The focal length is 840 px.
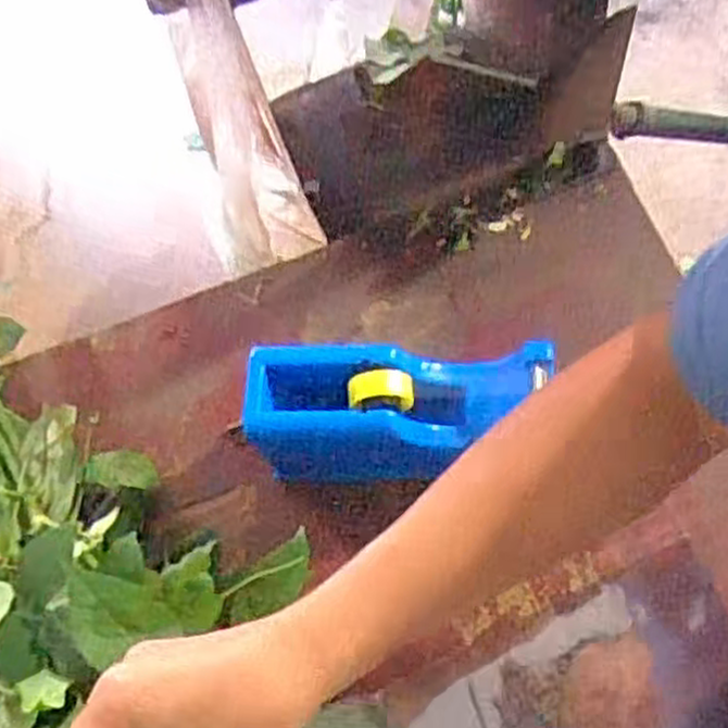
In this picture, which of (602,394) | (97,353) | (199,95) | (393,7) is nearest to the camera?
(602,394)

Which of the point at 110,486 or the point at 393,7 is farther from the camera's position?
the point at 393,7

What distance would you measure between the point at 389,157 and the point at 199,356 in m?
0.346

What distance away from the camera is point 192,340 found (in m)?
0.657

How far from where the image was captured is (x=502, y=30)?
0.925 meters

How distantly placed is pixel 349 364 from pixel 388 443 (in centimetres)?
5.6

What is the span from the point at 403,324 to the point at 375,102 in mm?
338

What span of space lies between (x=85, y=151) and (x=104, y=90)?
0.514 ft

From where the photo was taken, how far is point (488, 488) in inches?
14.74

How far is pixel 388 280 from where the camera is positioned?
26.10 inches

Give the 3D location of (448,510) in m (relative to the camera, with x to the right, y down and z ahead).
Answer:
(0.040, 0.067, 0.377)

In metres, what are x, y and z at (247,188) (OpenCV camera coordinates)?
(-0.091, -0.143, 0.747)

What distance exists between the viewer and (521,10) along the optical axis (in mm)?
883

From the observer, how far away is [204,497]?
612 mm

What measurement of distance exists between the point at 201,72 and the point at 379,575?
0.482m

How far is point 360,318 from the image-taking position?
647 millimetres

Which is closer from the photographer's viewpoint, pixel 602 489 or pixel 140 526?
pixel 602 489

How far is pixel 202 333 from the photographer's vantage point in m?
0.657

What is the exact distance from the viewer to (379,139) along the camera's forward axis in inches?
34.92

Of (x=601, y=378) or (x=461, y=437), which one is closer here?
(x=601, y=378)

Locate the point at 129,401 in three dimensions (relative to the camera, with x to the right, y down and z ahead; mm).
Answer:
(-161, 30, 634)

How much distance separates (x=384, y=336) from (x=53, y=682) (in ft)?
1.047

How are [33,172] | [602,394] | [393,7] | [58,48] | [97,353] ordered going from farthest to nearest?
[33,172], [58,48], [393,7], [97,353], [602,394]
